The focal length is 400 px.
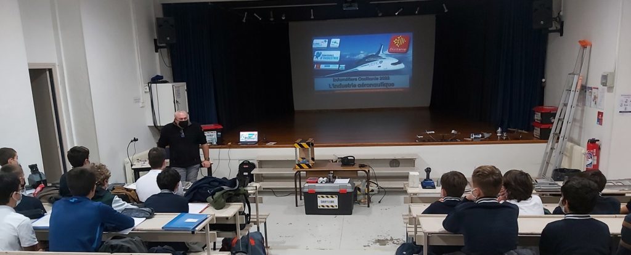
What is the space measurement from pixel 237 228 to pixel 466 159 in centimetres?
403

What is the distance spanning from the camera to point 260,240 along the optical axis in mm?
3316

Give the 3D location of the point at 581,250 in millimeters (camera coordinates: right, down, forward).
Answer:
(1335, 620, 2031)

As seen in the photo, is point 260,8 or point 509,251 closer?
point 509,251

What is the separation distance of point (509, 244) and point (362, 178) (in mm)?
3638

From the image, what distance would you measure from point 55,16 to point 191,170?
2.54m

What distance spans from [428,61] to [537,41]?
4.74 meters

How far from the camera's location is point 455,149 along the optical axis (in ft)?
19.4

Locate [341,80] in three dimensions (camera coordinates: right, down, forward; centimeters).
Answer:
(69, -125, 1070)

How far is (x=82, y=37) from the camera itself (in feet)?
16.2

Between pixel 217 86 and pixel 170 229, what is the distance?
526 cm

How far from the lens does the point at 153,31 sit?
6.55 metres

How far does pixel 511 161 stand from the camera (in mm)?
5883

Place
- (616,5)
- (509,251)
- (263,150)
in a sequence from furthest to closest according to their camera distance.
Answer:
(263,150) > (616,5) > (509,251)

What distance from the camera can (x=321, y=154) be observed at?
6.18m

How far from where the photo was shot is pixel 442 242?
237 cm

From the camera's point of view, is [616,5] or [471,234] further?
[616,5]

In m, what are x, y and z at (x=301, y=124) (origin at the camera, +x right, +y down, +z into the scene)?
(-0.32, -0.06, 8.84)

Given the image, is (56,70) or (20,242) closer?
(20,242)

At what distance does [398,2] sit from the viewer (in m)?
8.66

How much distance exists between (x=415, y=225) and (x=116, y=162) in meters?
4.45

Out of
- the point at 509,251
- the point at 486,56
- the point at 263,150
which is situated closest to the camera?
the point at 509,251

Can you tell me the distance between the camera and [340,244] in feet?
13.0
